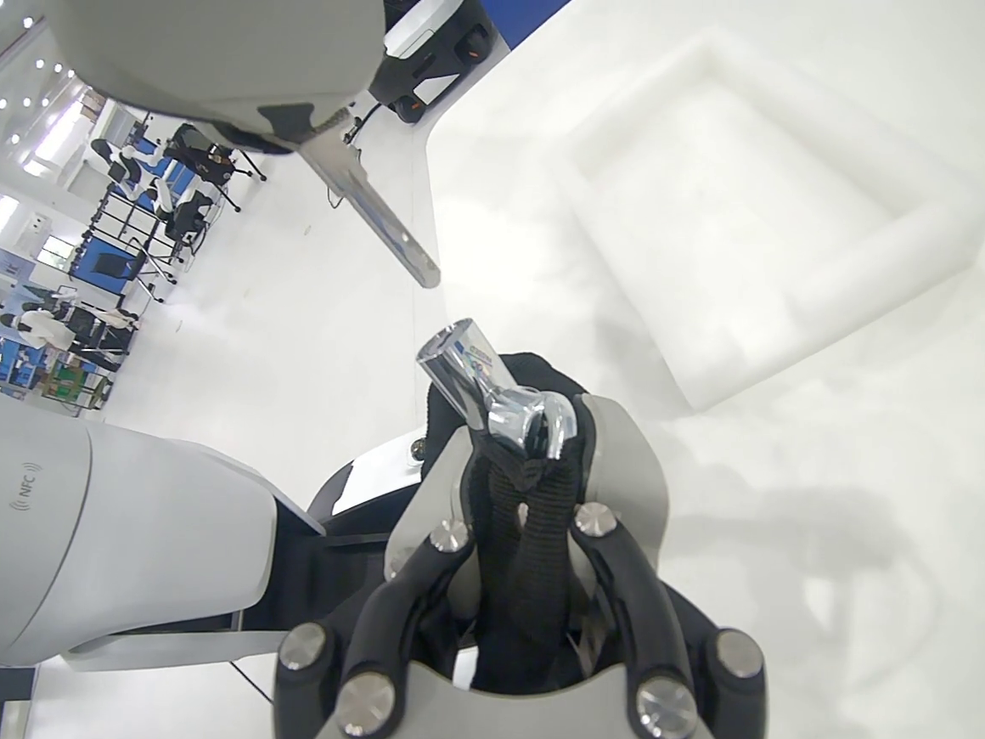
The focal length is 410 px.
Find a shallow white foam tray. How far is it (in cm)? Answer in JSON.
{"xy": [757, 216], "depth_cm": 25.6}
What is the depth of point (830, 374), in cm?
21.2
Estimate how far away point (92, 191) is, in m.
3.945
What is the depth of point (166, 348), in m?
3.599
